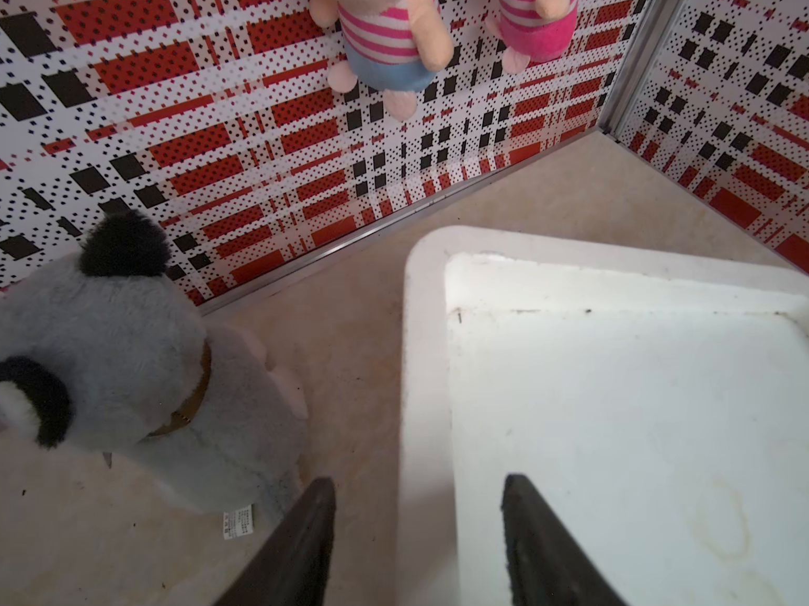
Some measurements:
Query: How close are the fingertips to the grey plush toy, distance-wise?
Result: The fingertips are 197 millimetres from the grey plush toy.
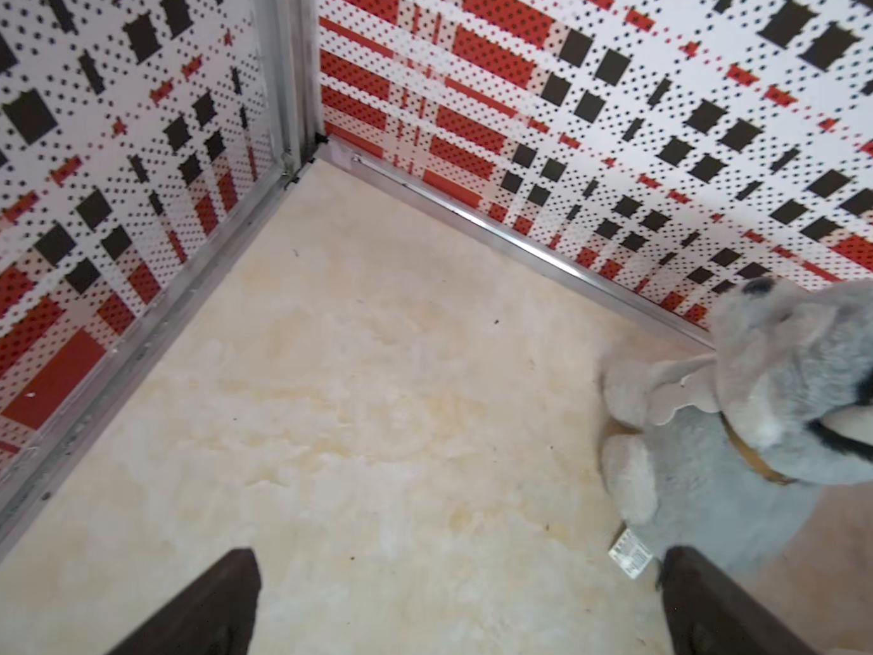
Query: How close are the fingertips to the grey plush toy, distance-wise?
Result: The fingertips are 213 millimetres from the grey plush toy.
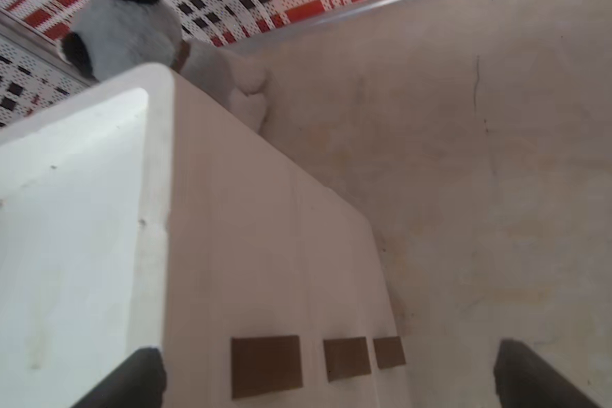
Query: How close are the fingertips to the handles seen at (329,354), distance-wise?
Result: The fingertips are 113 millimetres from the handles seen at (329,354).
